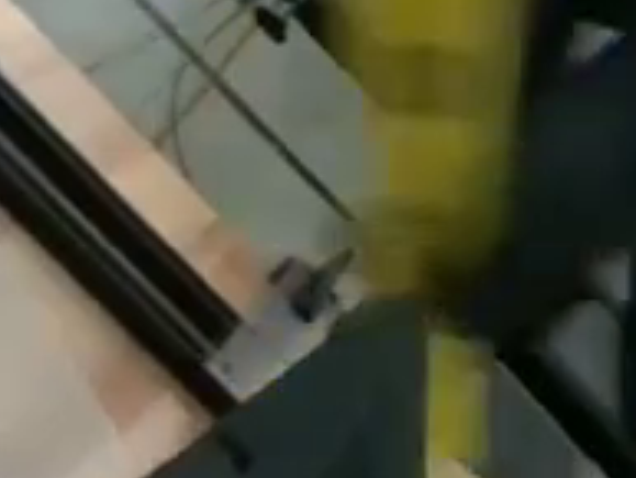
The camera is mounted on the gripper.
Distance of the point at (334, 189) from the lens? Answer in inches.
121in, roughly.
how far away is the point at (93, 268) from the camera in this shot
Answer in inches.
Somewhere near 28in.
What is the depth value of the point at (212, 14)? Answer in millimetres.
Roughly 3164mm.
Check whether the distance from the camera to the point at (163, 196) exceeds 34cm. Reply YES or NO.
YES
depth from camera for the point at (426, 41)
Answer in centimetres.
Looks like 13cm.
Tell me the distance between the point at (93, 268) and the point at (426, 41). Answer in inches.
Roughly 23in.
